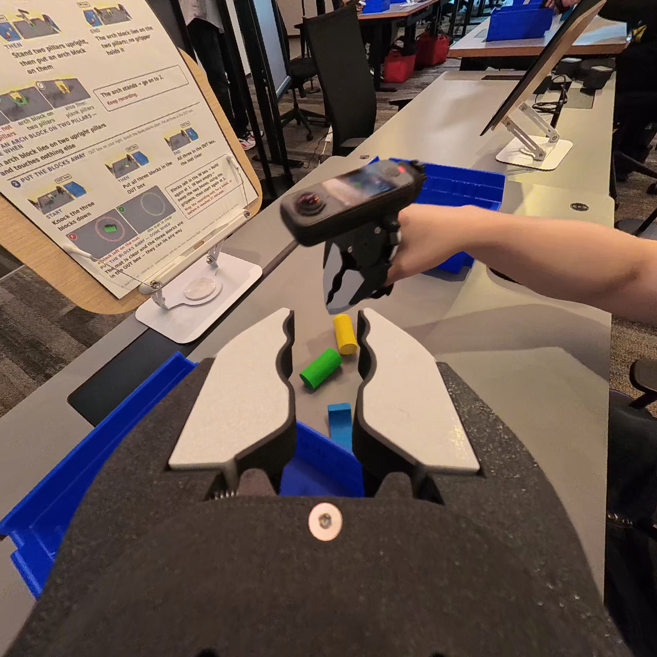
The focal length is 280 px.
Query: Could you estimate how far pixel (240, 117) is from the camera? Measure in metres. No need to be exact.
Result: About 2.84 m.
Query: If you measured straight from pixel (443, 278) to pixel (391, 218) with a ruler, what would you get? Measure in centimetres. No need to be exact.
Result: About 33 cm.
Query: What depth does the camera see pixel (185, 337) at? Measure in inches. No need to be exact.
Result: About 19 in.
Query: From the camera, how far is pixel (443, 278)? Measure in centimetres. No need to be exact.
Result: About 53 cm.
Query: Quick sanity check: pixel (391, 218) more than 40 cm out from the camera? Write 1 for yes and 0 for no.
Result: 0
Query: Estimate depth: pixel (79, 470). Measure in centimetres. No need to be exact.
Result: About 29 cm.
